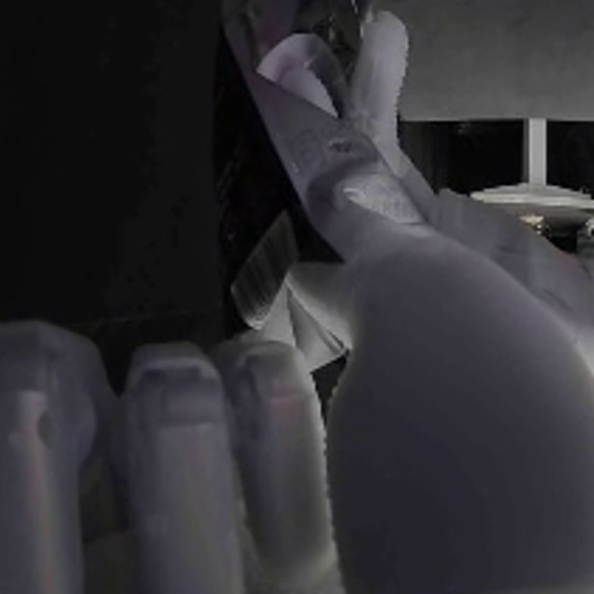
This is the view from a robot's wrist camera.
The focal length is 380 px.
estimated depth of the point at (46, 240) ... 44.9 cm
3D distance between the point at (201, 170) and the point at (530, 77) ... 55.5 cm
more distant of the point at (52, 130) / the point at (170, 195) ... The point at (170, 195)
